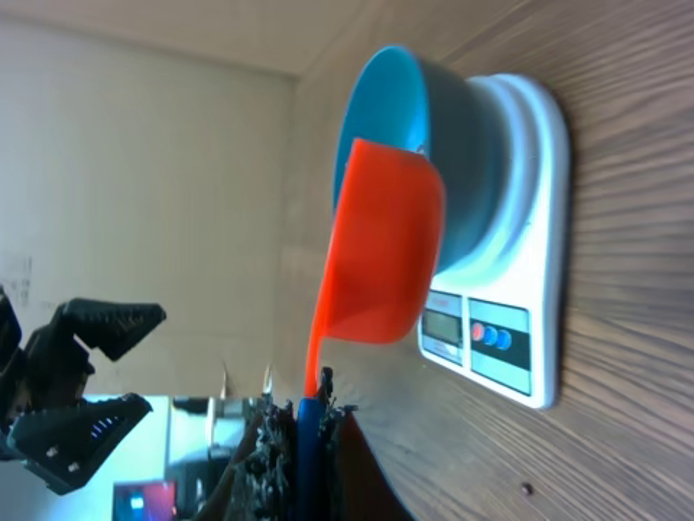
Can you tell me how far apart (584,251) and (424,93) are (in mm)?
132

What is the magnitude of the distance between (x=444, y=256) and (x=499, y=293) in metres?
0.050

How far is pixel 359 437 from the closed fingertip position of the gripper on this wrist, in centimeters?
1.9

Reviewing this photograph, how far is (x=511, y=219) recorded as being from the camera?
0.960 ft

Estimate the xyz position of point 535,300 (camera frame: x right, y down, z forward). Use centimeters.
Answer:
(11.3, 2.4, 28.8)

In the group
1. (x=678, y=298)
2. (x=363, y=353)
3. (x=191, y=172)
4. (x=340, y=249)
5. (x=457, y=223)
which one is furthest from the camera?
(x=191, y=172)

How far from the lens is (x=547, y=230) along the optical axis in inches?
11.18

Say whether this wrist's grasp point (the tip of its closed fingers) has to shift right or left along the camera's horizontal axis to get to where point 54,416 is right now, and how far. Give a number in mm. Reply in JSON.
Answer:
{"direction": "left", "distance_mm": 183}

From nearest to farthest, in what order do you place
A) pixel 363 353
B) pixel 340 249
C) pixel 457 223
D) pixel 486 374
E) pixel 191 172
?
pixel 340 249
pixel 457 223
pixel 486 374
pixel 363 353
pixel 191 172

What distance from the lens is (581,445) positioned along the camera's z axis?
0.275 metres

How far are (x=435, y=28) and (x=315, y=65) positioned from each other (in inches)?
19.49

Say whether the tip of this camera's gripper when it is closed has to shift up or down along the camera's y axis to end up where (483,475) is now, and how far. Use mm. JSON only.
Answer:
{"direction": "down", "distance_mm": 126}

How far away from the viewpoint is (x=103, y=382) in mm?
1017

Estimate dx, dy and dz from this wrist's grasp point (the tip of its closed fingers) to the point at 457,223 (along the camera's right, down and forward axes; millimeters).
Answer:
(71, -56, 189)

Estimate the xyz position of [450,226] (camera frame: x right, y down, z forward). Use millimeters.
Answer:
(61, -20, 281)

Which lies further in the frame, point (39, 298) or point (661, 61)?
point (39, 298)

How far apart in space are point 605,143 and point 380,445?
0.383m

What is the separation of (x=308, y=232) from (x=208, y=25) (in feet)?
1.308

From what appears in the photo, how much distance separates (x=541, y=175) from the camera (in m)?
0.286

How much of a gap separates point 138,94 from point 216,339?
0.567 m

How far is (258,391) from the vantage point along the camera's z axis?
116.2 cm

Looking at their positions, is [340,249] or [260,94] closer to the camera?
[340,249]

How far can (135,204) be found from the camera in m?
0.976

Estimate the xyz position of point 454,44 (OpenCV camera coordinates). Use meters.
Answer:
(0.099, -0.199, 0.437)

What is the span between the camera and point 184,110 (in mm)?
974

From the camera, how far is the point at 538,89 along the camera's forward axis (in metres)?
0.300

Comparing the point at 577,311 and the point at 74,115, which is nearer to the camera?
the point at 577,311
